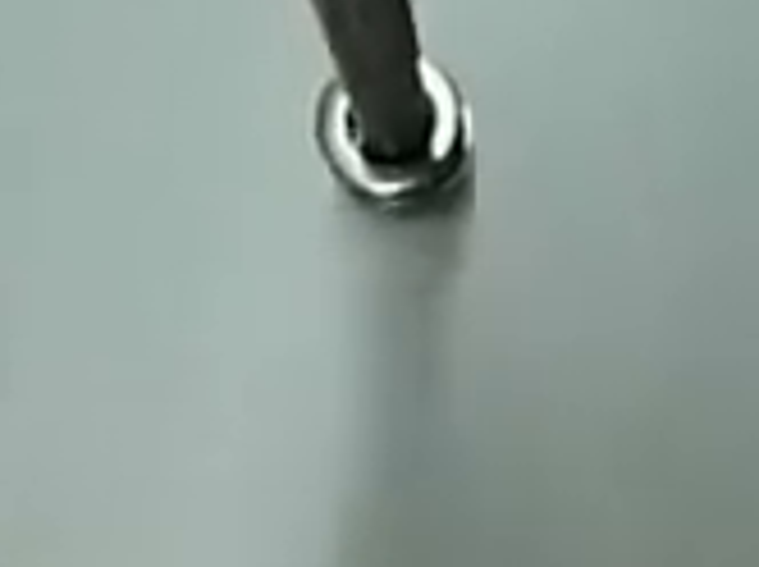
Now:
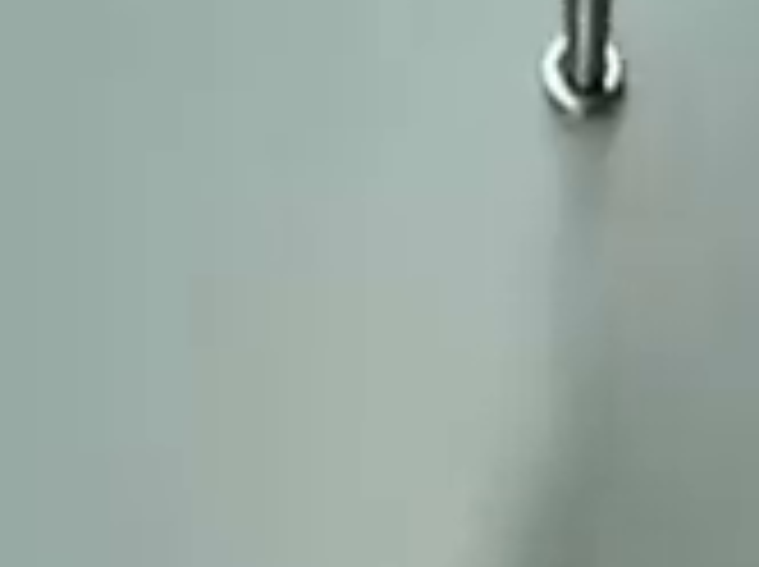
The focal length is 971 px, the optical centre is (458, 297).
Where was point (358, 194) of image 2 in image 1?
[68, 368]
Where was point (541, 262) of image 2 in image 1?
[362, 457]
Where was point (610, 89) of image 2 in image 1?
[442, 155]
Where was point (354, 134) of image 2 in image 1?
[54, 272]
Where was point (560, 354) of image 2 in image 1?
out of view
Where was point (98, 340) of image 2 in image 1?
out of view
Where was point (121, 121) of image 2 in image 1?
out of view
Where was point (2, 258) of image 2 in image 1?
out of view
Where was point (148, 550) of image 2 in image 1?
out of view
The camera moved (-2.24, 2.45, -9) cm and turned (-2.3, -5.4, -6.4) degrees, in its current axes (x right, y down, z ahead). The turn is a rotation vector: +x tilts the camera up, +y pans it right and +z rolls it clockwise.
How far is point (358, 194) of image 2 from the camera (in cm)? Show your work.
In image 1: (68, 368)
Lens distortion: too large to triangulate
Depth ≈ 23.5 cm
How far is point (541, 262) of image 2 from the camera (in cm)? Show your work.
In image 1: (362, 457)
Lens distortion: small
With the camera's turn undone = (362, 457) rotated by (2.3, 5.4, 6.4) degrees = (439, 410)
Shift in y = 410 - 262 = 148 px
Pixels from centre = 410 - 297 = 113 px
Depth = (focal length · move down - pixels from centre · move ahead) / shift = (971 · 2.45 - 113 · (-9)) / 148 = (2378.95 - (-1017)) / 148 = 3395.95 / 148 = 22.9 cm
